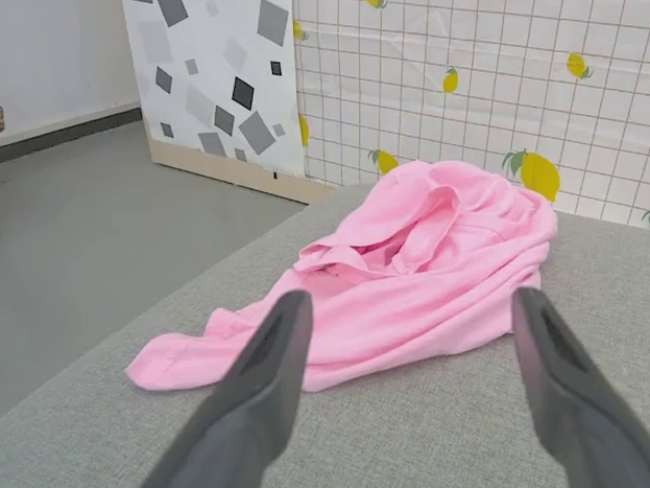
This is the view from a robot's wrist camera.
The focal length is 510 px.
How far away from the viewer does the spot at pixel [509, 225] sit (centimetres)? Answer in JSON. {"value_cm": 33.6}
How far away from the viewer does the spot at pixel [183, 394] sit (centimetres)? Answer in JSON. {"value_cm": 30.6}
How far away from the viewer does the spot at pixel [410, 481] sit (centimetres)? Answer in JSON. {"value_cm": 23.6}
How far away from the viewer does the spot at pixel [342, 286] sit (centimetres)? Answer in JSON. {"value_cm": 33.8}
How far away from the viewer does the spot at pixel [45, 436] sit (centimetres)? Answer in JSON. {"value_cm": 30.3}
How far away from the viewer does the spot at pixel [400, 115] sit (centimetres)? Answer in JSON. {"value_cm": 106.7}
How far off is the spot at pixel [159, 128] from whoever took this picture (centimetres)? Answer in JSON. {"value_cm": 149.9}
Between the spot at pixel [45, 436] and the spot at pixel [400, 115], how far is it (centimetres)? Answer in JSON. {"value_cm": 90.9}
